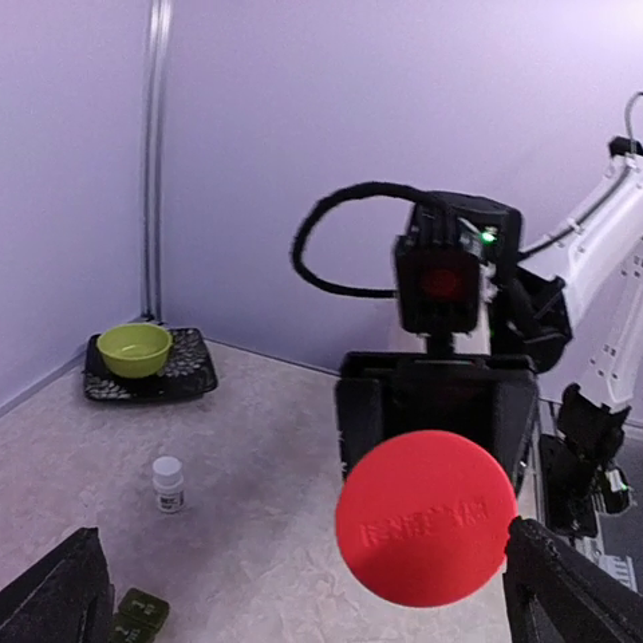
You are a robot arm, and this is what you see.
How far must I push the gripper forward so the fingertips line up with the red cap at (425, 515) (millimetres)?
20 millimetres
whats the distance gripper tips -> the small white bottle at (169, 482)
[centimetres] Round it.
40 centimetres
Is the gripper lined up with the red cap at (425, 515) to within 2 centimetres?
No
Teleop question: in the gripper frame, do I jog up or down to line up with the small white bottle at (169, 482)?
Down
